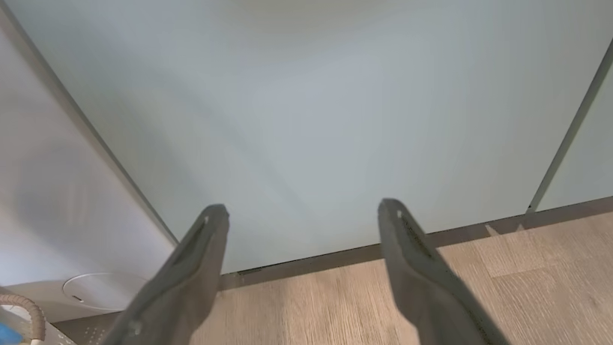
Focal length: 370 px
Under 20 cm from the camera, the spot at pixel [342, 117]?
No

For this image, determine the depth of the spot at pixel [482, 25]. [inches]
Roughly 10.2 in

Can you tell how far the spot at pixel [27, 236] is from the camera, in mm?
Roughly 358 mm

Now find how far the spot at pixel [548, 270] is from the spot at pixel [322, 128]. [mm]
Roughly 428 mm

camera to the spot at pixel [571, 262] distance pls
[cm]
Roughly 51.8 cm

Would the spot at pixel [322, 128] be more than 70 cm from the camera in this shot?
No

